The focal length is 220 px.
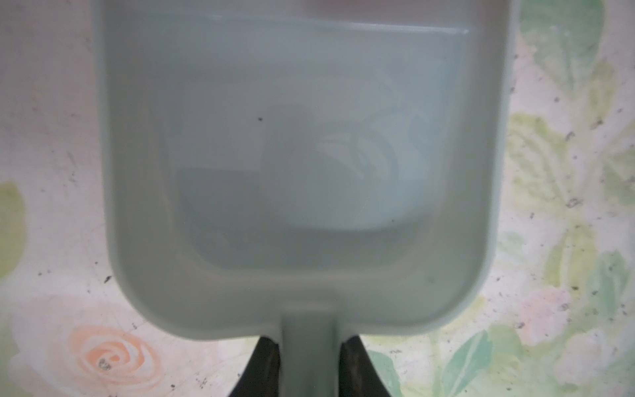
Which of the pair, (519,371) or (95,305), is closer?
(95,305)

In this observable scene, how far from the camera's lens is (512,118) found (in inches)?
3.68

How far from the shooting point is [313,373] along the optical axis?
0.073 meters

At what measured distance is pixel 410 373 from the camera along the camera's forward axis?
0.441ft

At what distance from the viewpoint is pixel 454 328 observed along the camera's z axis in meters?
0.126

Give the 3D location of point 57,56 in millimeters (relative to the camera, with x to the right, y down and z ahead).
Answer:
(-91, -45, 80)

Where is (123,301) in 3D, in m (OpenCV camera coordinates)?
(-0.092, 0.051, 0.110)

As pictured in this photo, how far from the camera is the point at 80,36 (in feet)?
0.257

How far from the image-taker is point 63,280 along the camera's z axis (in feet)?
0.346

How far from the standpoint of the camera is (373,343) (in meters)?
0.126

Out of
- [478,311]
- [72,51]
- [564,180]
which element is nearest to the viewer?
[72,51]

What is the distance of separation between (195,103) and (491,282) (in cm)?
16.3

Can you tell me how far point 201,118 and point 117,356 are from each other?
130 millimetres

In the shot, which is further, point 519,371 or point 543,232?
point 519,371

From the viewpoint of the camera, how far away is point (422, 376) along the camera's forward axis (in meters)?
0.136

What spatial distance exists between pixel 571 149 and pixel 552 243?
0.146ft

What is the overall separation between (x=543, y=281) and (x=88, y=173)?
22.3 cm

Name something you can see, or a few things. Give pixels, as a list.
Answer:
- empty dustpan (302, 172)
